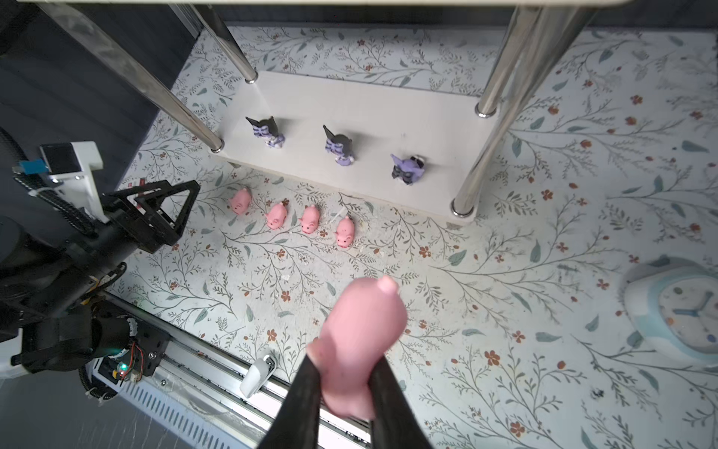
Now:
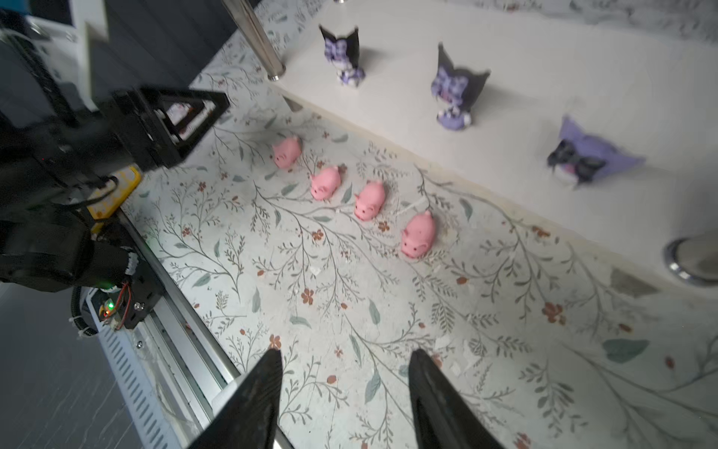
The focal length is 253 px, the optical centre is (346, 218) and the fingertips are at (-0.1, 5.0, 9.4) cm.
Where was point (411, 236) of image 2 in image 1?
[340, 234]
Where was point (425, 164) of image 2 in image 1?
[336, 189]
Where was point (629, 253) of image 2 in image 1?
[439, 212]
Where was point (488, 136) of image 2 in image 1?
[365, 165]
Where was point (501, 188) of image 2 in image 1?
[378, 194]
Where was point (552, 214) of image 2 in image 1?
[403, 201]
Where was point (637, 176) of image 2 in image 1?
[435, 171]
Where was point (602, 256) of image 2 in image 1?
[433, 216]
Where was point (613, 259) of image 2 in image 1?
[434, 216]
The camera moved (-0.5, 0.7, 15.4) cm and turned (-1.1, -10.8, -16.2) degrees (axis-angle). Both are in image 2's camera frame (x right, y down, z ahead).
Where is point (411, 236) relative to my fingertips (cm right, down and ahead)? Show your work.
Same point in image 1: (340, 234)
Lens distortion: small
With the camera's turn undone = (340, 234) rotated by (1.1, 10.8, 16.2) degrees = (384, 234)
Disparity in x = 384 - 411 = -27 px
Pixels from centre = 384 - 346 = 38 px
Depth = (focal length * move right - pixels from centre * move ahead) / disparity = (253 * (-0.5) - 38 * 15.4) / (-27) = (-126.5 - 585.2) / (-27) = -711.7 / (-27) = 26.4 cm
Right of the camera = (x - centre x) * depth / focal length = (411 - 346) * 26.4 / 253 = 6.8 cm
Down from the camera = (y - centre y) * depth / focal length = (236 - 218) * 26.4 / 253 = 1.9 cm
Offset = (right, down, depth) - fingertips = (6.8, 1.9, 26.4) - (-0.1, 5.0, 9.4) = (6.9, -3.1, 17.0) cm
Between the fingers? no
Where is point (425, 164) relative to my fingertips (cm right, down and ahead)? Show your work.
Same point in image 1: (336, 189)
Lens distortion: small
With the camera's turn undone = (336, 189) rotated by (1.1, 10.8, 16.2) degrees = (393, 189)
Disparity in x = 393 - 425 = -32 px
Pixels from centre = 393 - 346 = 47 px
Depth = (focal length * move right - pixels from centre * move ahead) / disparity = (253 * (-0.5) - 47 * 15.4) / (-32) = (-126.5 - 723.8) / (-32) = -850.3 / (-32) = 26.6 cm
Right of the camera ≈ 8.3 cm
Down from the camera ≈ -5.4 cm
Offset = (right, down, depth) - fingertips = (8.3, -5.4, 26.6) - (-0.1, 5.0, 9.4) = (8.4, -10.4, 17.2) cm
Between the fingers? no
